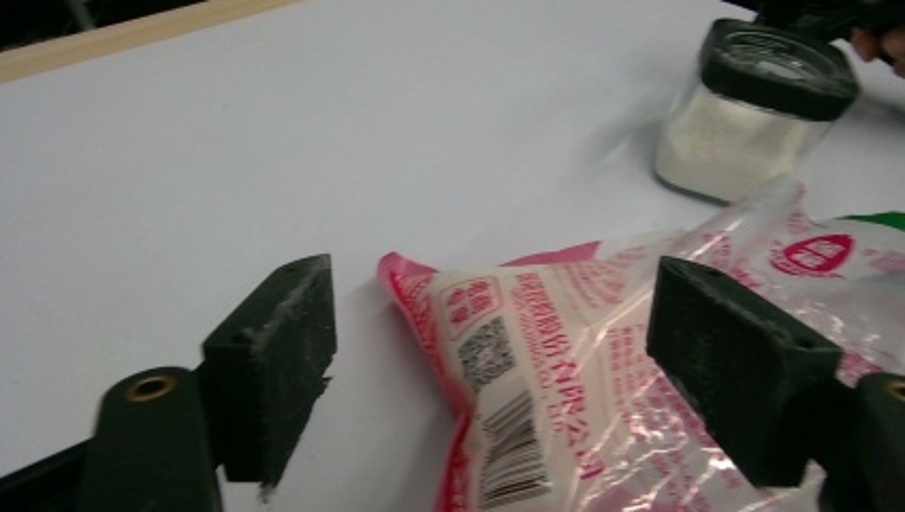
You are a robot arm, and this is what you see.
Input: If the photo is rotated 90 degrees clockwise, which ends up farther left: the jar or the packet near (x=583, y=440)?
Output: The packet.
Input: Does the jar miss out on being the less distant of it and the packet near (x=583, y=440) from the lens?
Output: Yes.
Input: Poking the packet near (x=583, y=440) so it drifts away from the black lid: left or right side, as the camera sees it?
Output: Right.
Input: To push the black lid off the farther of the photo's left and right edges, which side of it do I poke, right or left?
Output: Right.
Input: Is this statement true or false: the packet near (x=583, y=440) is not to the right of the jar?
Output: True.
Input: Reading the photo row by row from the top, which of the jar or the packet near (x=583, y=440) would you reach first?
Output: The jar.
